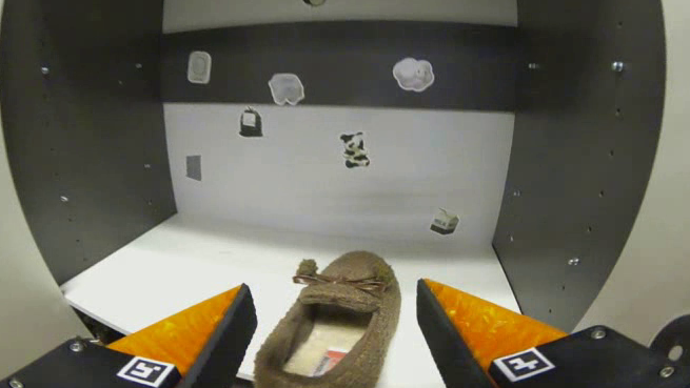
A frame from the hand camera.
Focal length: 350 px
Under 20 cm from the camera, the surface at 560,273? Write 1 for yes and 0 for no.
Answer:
0
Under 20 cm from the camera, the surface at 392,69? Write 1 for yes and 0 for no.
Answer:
0
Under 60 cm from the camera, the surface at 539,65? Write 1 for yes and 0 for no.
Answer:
1
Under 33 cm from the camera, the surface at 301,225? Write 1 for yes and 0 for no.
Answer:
0
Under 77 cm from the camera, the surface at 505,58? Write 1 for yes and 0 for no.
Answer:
1
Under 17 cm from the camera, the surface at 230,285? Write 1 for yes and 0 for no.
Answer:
0
